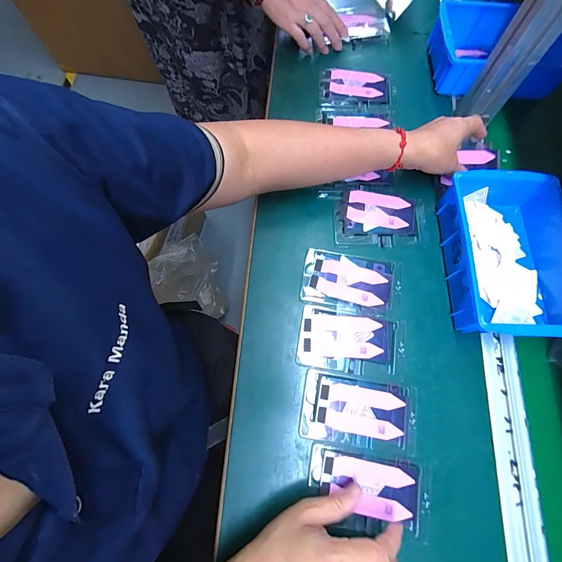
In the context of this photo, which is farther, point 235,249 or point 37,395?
point 235,249

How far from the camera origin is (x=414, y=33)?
20.61 inches

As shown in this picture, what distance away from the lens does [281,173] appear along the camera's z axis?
14.46 inches

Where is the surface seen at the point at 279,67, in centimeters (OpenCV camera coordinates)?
(-0.2, -39.1, 55.8)

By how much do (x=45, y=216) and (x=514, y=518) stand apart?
501mm

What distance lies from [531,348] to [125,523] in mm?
458

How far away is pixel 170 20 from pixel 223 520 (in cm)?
84.1

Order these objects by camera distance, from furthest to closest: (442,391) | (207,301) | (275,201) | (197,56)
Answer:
(207,301)
(197,56)
(275,201)
(442,391)

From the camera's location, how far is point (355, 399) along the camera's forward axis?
35.6 cm

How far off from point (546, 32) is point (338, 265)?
1.147ft

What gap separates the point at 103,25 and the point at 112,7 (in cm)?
14.8

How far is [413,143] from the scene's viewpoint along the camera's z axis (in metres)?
0.364

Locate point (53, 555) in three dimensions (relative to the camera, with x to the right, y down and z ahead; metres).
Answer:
(-0.124, 0.149, 0.179)

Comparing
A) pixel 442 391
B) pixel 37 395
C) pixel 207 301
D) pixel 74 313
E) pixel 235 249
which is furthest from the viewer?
pixel 235 249

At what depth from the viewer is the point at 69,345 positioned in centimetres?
19.1

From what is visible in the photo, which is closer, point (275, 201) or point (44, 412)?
point (44, 412)

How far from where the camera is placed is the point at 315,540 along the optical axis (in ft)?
0.905

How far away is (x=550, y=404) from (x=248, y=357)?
366 mm

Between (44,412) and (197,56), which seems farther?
(197,56)

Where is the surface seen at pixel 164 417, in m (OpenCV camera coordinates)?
(-0.101, 0.119, 0.280)

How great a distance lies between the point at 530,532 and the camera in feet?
1.078

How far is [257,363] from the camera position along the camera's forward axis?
0.378 metres

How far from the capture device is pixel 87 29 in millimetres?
1353
